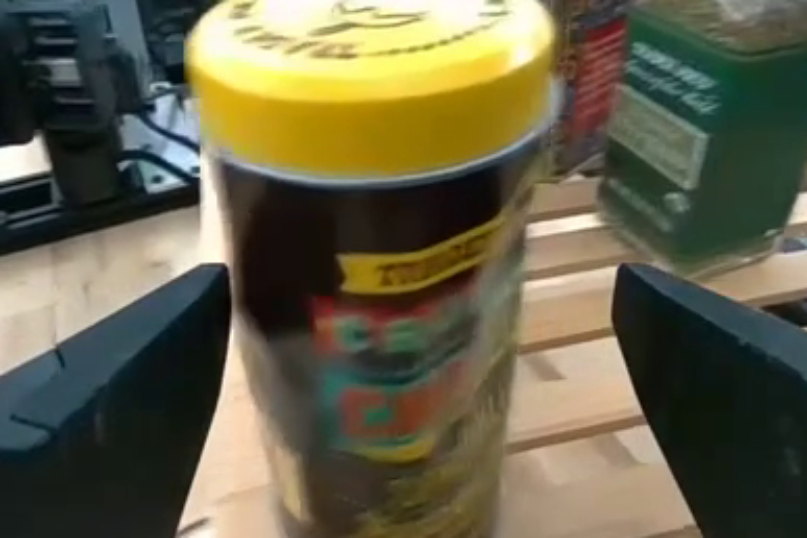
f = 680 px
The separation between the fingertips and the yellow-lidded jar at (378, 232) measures 1in.
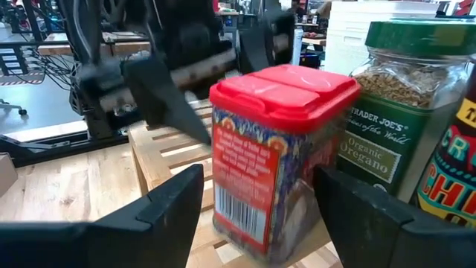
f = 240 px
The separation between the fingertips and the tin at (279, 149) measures 1in.
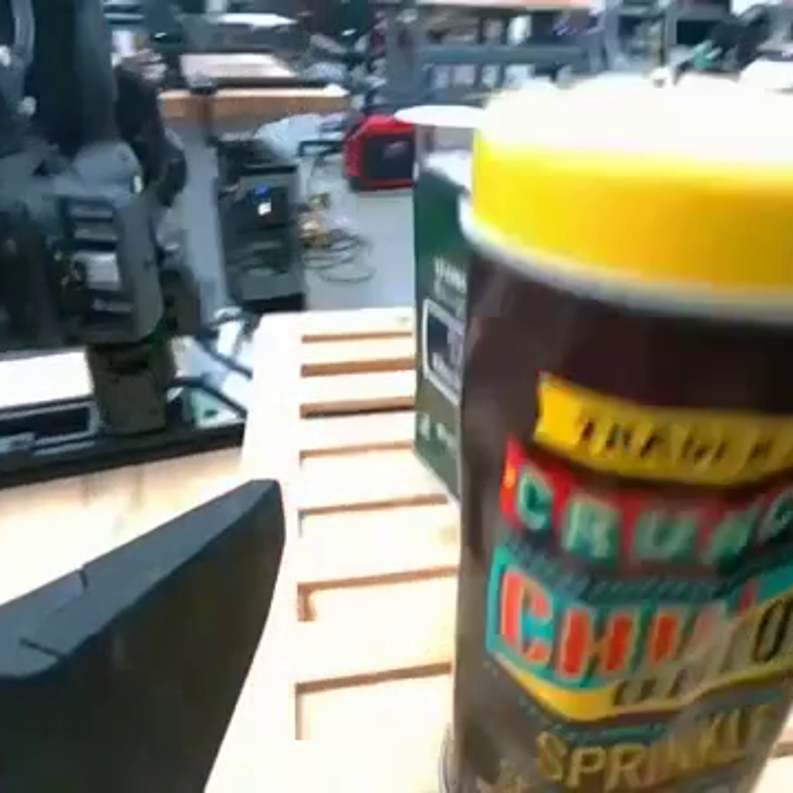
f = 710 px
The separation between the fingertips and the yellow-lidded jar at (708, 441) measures 2in.
